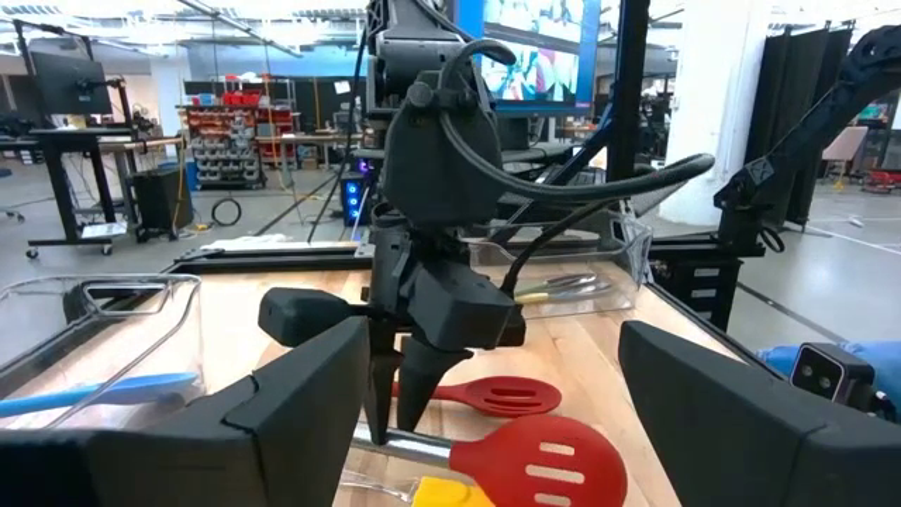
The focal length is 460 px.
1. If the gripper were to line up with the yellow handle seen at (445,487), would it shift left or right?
left
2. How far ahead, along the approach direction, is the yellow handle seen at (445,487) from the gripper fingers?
13.7 cm
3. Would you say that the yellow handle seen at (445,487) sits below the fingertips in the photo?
yes
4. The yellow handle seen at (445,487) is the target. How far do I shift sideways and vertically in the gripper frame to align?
left 1.7 cm, down 19.2 cm
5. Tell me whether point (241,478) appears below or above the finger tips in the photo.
below
